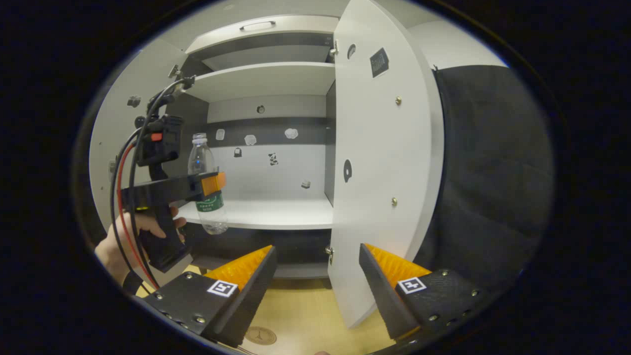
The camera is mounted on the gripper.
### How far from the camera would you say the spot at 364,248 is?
Around 130 millimetres.

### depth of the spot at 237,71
Around 308 millimetres.

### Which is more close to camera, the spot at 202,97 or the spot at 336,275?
The spot at 336,275.

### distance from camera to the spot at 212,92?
Around 396 millimetres.

